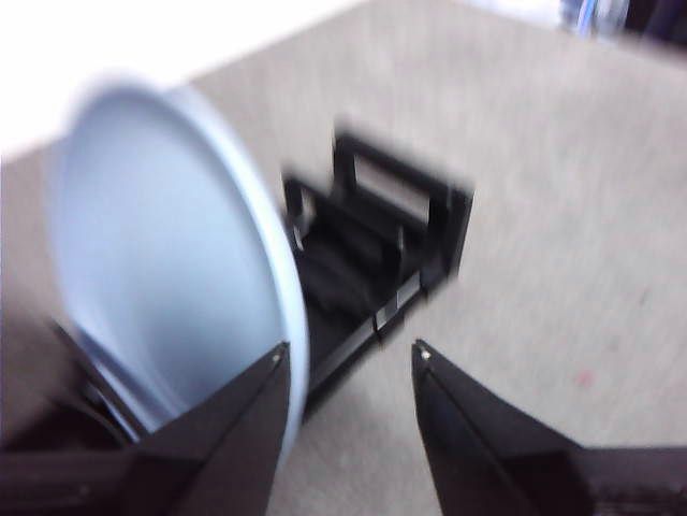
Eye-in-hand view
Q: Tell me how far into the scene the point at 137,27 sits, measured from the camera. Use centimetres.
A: 53.5
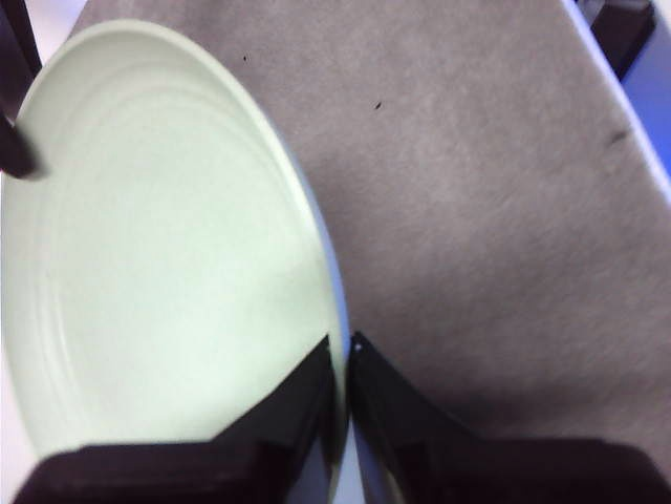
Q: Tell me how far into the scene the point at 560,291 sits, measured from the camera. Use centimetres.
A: 25.2
